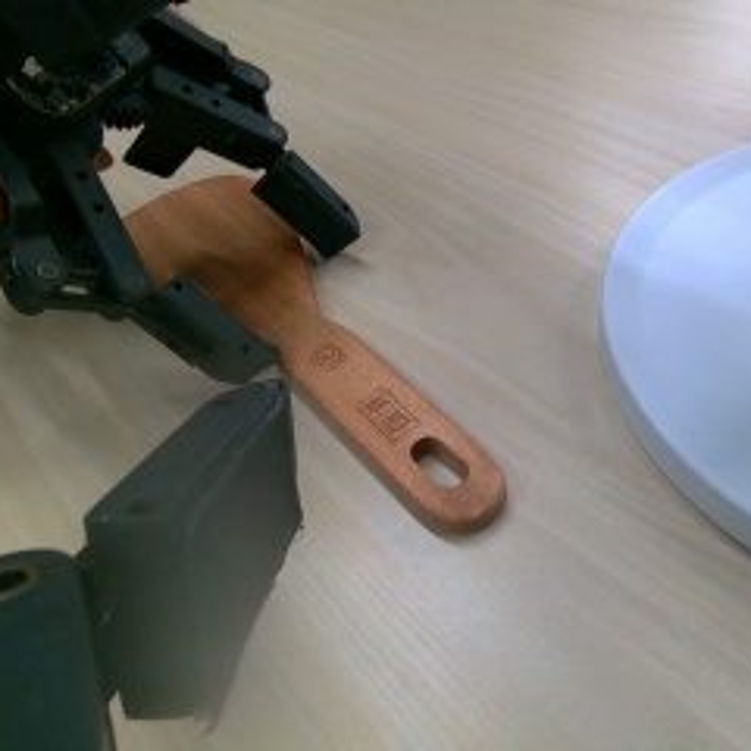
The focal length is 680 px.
Operator: To reach the spoon @ 211,239 starting at the wooden handle @ 392,424, which would be the wrong way to move in the image, left or right?
Robot: Right.
Operator: To centre the spoon @ 211,239, which direction would be productive to pan, right or left?
Robot: Left.
Operator: Treating the picture as a map oriented with south at the top, which is further south: the wooden handle @ 392,424 or the spoon @ 211,239?
Robot: The spoon.
